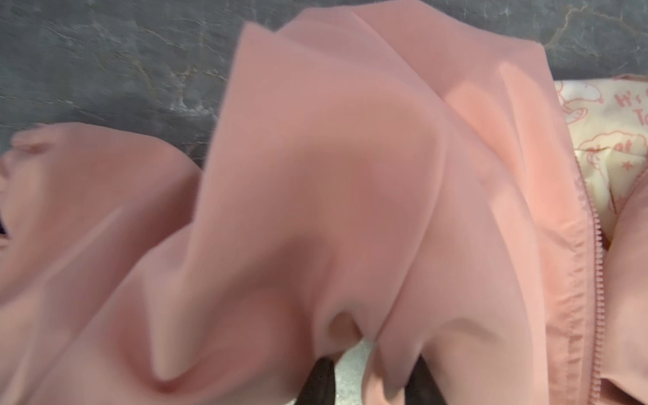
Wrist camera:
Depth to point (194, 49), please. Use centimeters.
22.3 centimeters, roughly.
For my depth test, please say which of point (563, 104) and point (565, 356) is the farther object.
Point (563, 104) is the more distant one.
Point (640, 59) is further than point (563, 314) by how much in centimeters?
That's about 8.4 centimeters.
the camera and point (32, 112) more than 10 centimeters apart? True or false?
True
